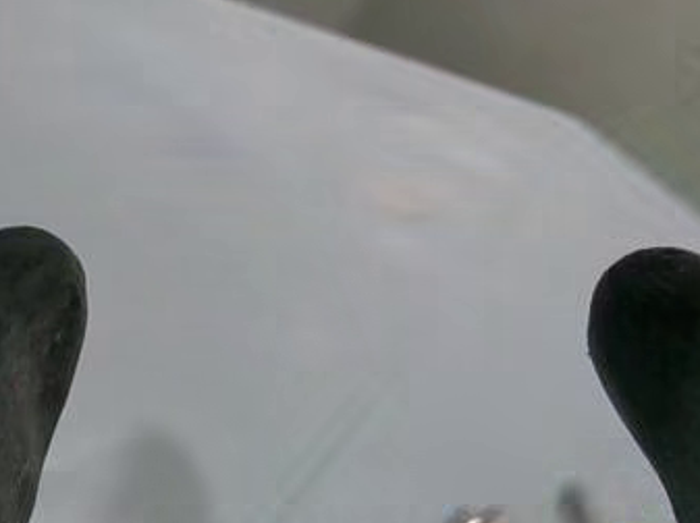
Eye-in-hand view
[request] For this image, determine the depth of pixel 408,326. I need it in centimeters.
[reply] Pixel 408,326 sits about 31.8 cm away.
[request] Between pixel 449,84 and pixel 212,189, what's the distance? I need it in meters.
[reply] ~0.493 m
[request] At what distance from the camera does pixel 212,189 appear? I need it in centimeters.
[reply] 35.5 cm, roughly.
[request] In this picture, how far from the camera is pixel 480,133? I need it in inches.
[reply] I'd estimate 27.6 in.
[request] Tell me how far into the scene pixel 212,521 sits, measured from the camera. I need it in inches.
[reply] It's 7.5 in away.
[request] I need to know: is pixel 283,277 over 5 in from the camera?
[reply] Yes
